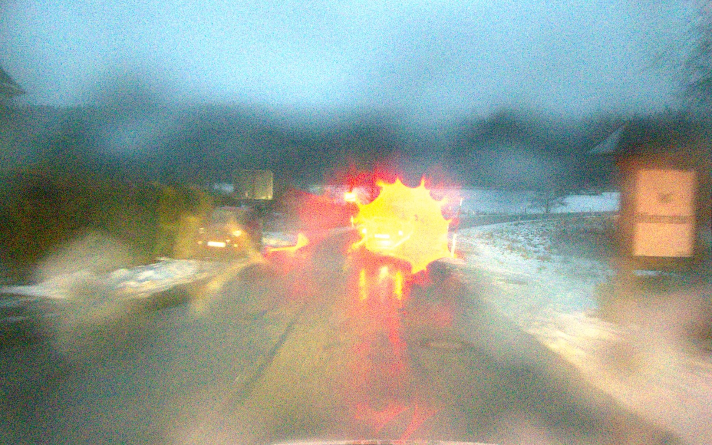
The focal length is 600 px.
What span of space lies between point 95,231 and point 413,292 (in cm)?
693

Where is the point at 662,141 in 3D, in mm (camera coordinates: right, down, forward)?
(4180, -1032, 8336)

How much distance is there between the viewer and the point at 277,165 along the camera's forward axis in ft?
90.4

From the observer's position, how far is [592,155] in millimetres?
8645

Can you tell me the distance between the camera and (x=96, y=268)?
42.0ft

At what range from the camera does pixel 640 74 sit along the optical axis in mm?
11205

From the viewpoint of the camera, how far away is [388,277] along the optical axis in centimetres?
2042

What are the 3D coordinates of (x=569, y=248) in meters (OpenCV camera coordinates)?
(13.97, 1.87, 40.21)

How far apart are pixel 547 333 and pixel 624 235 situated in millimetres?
1851

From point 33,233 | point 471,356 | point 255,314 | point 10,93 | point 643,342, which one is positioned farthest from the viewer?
point 10,93

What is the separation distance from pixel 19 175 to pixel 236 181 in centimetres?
1772

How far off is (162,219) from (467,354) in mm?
11906

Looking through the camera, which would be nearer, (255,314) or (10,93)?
(255,314)

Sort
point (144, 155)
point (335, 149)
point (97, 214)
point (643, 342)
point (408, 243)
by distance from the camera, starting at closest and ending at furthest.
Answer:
point (643, 342), point (97, 214), point (408, 243), point (335, 149), point (144, 155)

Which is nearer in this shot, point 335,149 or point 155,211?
point 155,211

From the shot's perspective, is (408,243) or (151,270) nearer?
(151,270)

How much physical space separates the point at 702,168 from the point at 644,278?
1768mm

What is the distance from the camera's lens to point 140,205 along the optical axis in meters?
15.2

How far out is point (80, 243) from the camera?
12441 mm

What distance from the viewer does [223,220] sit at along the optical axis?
1913cm

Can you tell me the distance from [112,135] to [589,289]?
50554 millimetres

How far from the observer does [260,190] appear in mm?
27626

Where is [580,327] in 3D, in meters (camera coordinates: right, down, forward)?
(3.08, 1.46, 8.44)
